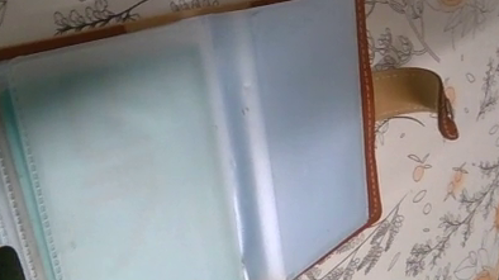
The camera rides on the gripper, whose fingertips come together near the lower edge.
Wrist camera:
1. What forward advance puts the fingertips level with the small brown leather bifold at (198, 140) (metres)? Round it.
0.06 m.
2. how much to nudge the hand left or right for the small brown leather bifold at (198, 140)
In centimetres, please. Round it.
I'd say 2 cm left.
